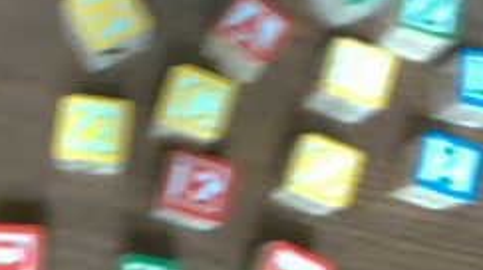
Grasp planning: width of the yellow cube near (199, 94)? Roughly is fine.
35 millimetres
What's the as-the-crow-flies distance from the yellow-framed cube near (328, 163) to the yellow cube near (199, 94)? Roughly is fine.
71 millimetres
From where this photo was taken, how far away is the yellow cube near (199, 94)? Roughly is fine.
310 millimetres
